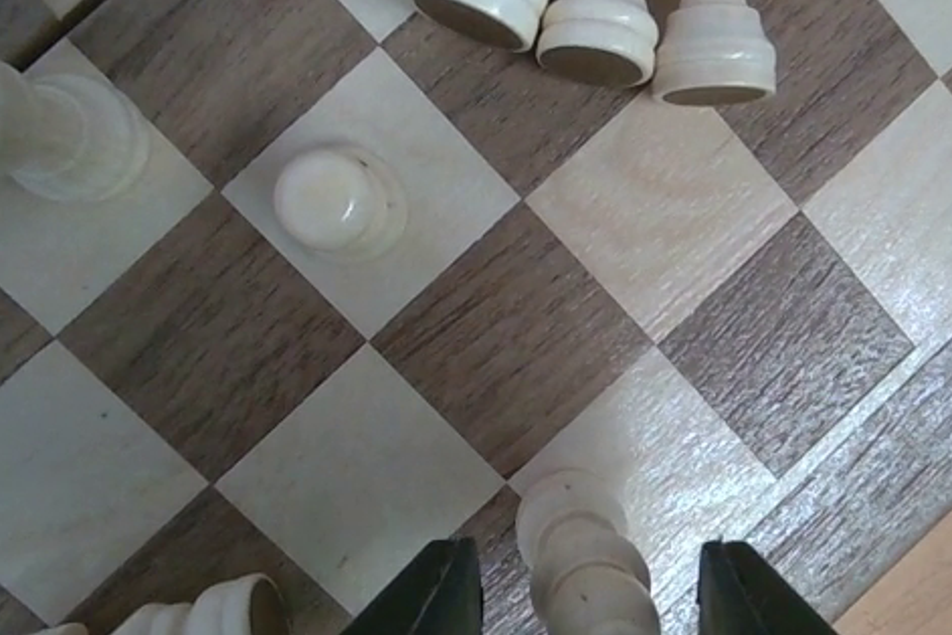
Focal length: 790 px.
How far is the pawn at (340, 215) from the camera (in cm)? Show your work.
Real size ≈ 1.2 cm
Opposite edges: (340, 144), (340, 255)
Size in the image = 255 - 144 = 111 px
Distance from the camera = focal length · real size / size in the image = 790 · 1.2 / 111 = 8.5 cm
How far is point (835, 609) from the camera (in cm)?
12.9
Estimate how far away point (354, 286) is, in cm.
11.4
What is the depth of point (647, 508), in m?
0.123
